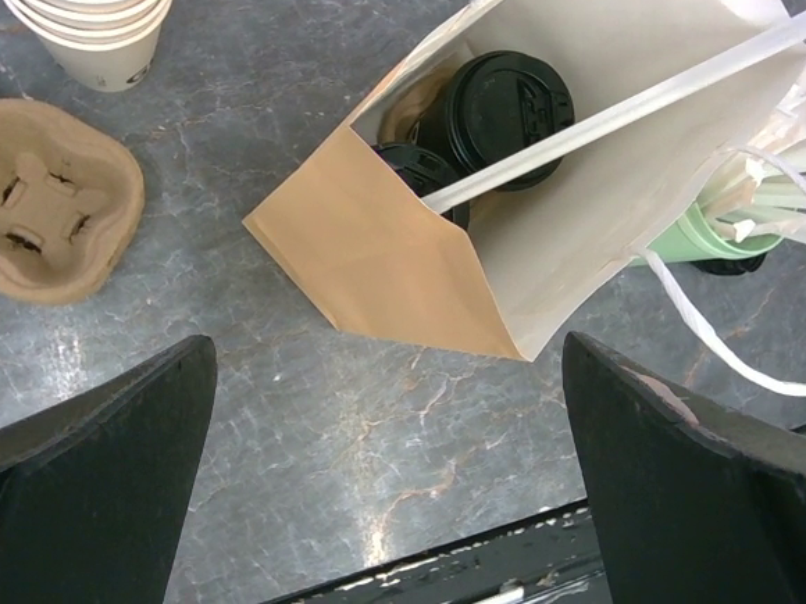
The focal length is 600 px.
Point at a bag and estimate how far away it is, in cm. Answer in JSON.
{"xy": [652, 17], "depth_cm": 31.8}
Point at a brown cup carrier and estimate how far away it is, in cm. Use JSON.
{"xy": [14, 183], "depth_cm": 36.7}
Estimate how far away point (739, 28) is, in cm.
29.0
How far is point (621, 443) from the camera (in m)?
0.109
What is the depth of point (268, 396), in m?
0.448
